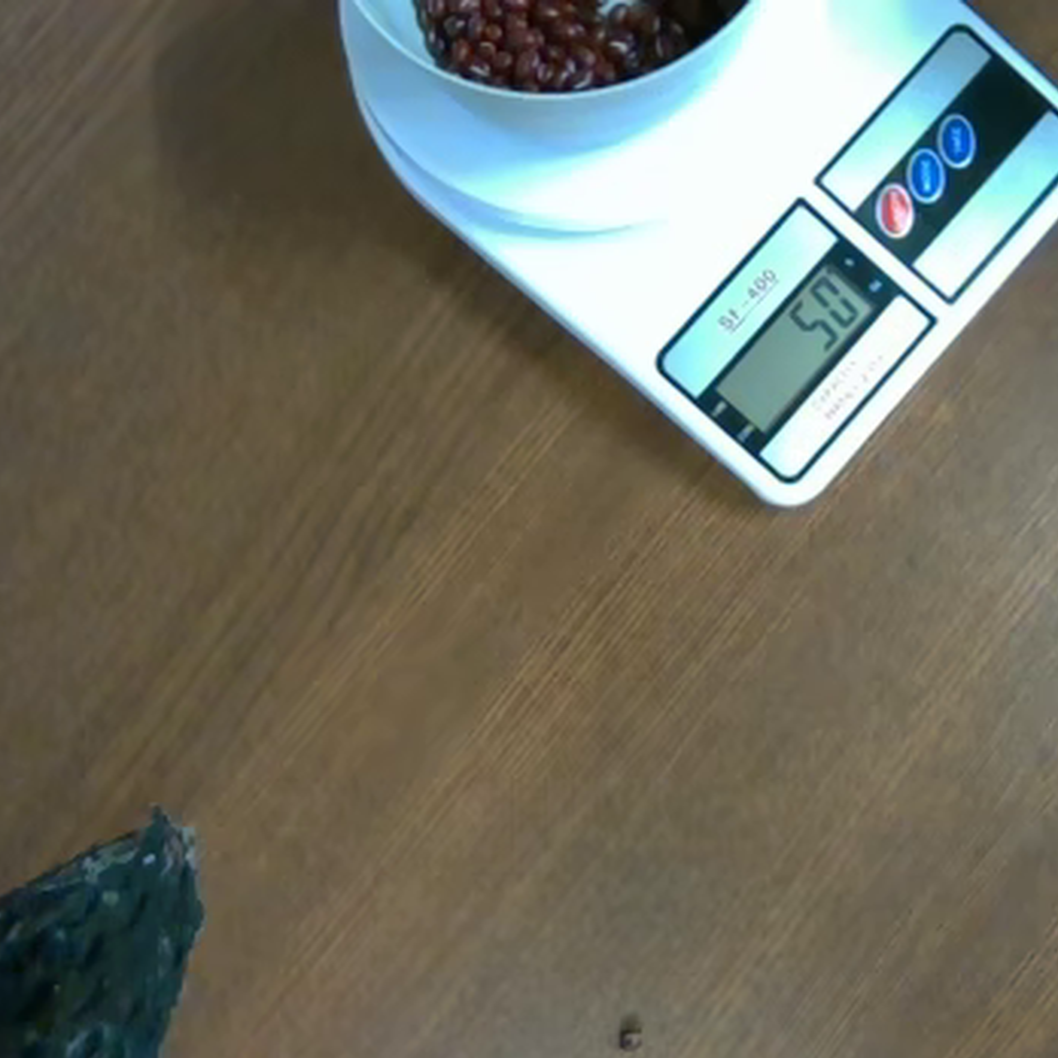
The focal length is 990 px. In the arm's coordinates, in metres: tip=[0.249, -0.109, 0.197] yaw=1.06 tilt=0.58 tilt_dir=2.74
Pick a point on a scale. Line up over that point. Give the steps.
Scale: pixel (767, 247)
Where the gripper would land: (712, 740)
Offset right in the picture: about 0.016 m
Offset up in the picture: about 0.145 m
Picture right, in the arm's axes = (cos(yaw), sin(yaw)) = (cos(1.06), sin(1.06)) = (0.489, 0.872)
Picture up, in the arm's axes = (-sin(yaw), cos(yaw)) = (-0.872, 0.489)
Move = offset right * picture right + offset up * picture up = 0.016 * (0.489, 0.872) + 0.145 * (-0.872, 0.489) = (-0.119, 0.085) m
Target = tip + move = (0.249, -0.109) + (-0.119, 0.085) = (0.130, -0.024) m
Length of the move = sqrt((-0.119)^2 + 0.085^2) = 0.146 m
Lined up to begin with (within 0.02 m)? 0.146 >= 0.02, so no
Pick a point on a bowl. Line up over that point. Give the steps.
Bowl: pixel (597, 117)
Where the gripper would land: (712, 740)
Offset right in the picture: about -0.029 m
Offset up in the picture: about 0.160 m
Picture right, in the arm's axes = (cos(yaw), sin(yaw)) = (cos(1.06), sin(1.06)) = (0.489, 0.872)
Picture up, in the arm's axes = (-sin(yaw), cos(yaw)) = (-0.872, 0.489)
Move = offset right * picture right + offset up * picture up = -0.029 * (0.489, 0.872) + 0.160 * (-0.872, 0.489) = (-0.154, 0.053) m
Target = tip + move = (0.249, -0.109) + (-0.154, 0.053) = (0.095, -0.056) m
Length of the move = sqrt((-0.154)^2 + 0.053^2) = 0.163 m
Lined up to begin with (within 0.02 m)? 0.163 >= 0.02, so no
